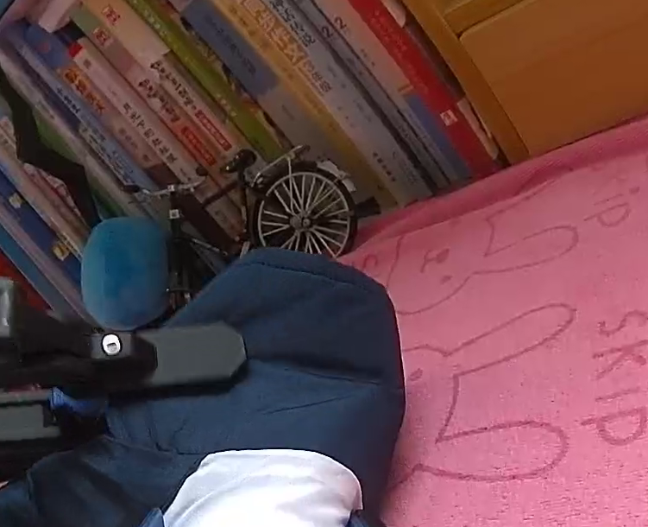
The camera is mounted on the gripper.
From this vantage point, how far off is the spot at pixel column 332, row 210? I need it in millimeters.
378 mm
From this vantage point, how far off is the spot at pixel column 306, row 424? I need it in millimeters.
170 mm
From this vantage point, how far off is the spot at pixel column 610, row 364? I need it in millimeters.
174 mm
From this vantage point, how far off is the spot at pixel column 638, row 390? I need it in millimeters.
159 mm
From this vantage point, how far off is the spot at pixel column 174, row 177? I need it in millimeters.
432 mm
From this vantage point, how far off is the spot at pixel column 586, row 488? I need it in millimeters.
144 mm
